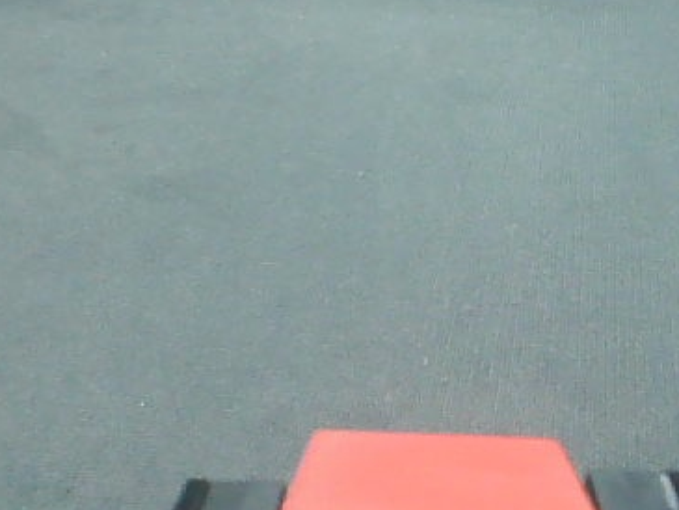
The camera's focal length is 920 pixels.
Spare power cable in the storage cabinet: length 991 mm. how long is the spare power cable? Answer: The spare power cable is 991 mm long.
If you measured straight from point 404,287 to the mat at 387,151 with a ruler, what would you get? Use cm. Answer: Roughly 15cm
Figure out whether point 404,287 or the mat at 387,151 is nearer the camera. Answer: Point 404,287
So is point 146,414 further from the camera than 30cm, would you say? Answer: Yes
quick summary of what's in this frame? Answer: A grey, carpet-like surface with a few tiny light specks, plus a flat red shape at the bottom edge with dark parts on either side of it.
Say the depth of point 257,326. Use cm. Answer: Roughly 50cm
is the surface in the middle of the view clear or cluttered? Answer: It's clear apart from a few tiny specks.
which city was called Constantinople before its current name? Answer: Istanbul
